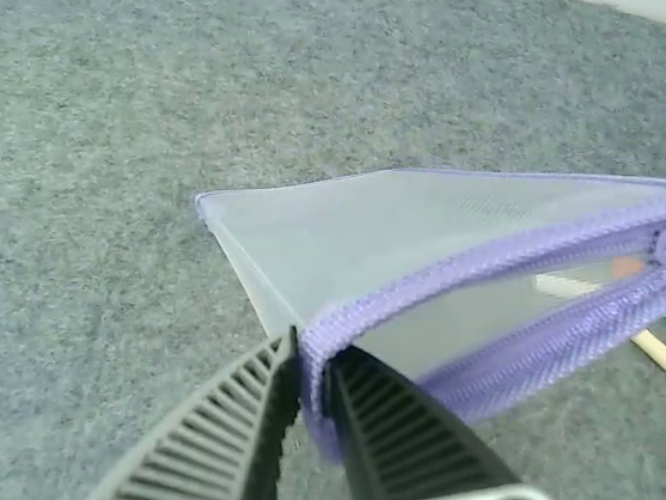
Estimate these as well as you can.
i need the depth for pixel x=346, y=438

10.5cm

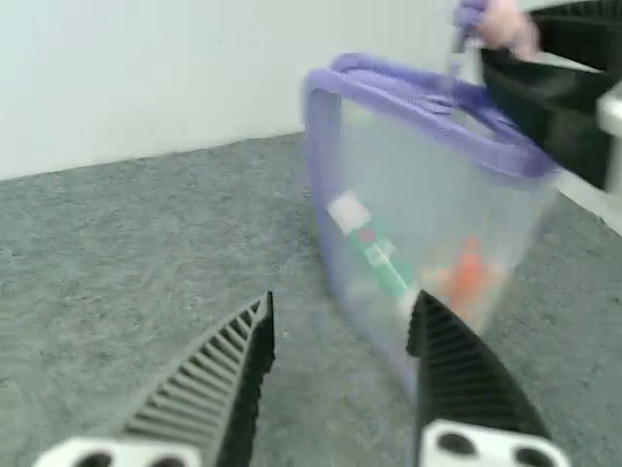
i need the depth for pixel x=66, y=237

32.6cm

